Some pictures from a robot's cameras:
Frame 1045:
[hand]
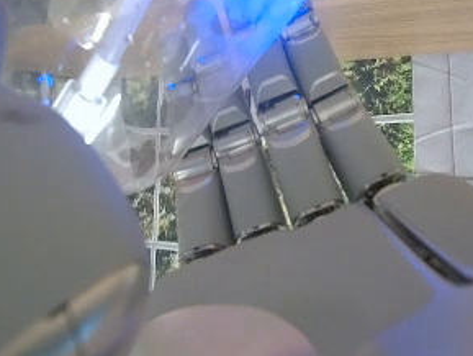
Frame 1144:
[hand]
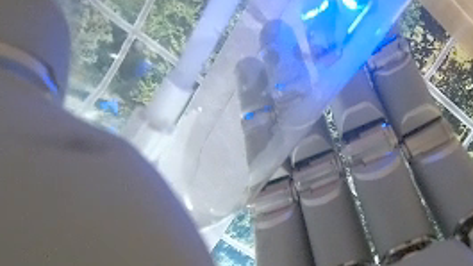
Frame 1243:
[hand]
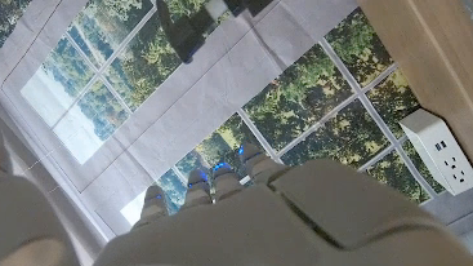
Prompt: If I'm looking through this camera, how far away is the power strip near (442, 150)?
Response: 62.2 cm

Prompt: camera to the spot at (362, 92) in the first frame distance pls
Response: 55.2 cm

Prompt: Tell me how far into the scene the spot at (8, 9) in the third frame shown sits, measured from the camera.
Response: 59.2 cm

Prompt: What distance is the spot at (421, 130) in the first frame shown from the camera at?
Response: 51.1 cm

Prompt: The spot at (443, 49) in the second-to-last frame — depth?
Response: 59.1 cm

